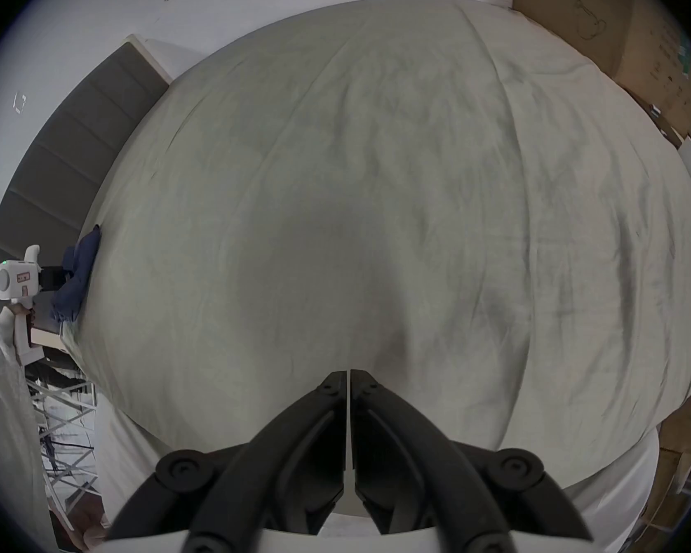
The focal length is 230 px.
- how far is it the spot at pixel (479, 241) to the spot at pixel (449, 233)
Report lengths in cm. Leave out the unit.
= 2.1
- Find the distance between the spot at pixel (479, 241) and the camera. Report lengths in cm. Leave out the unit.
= 13.3
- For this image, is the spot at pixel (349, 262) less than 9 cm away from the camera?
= no
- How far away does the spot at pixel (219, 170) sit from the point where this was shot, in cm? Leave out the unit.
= 21.4
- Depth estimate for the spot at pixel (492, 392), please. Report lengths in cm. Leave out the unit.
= 11.0
